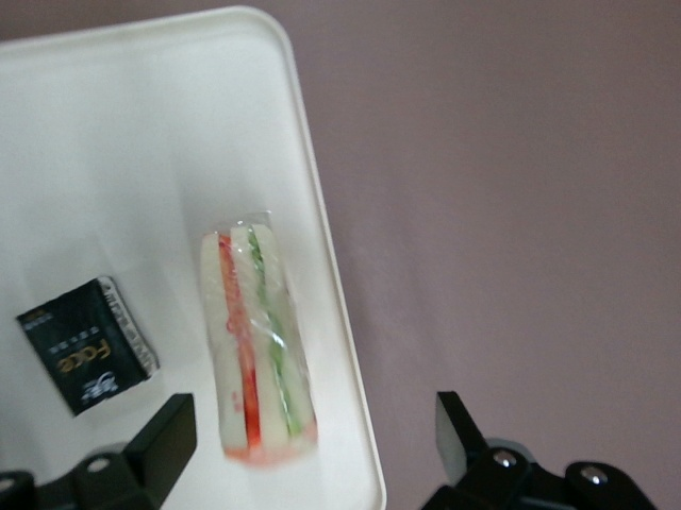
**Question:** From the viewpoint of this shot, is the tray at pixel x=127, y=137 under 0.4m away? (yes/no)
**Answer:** Yes.

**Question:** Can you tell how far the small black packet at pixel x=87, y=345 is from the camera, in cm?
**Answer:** About 25.1cm.

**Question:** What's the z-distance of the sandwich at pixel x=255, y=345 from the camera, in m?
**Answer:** About 0.210m.

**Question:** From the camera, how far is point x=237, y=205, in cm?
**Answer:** About 28.6cm.

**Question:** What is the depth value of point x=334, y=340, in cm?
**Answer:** About 29.3cm.

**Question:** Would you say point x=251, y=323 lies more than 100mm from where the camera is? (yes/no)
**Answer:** Yes.

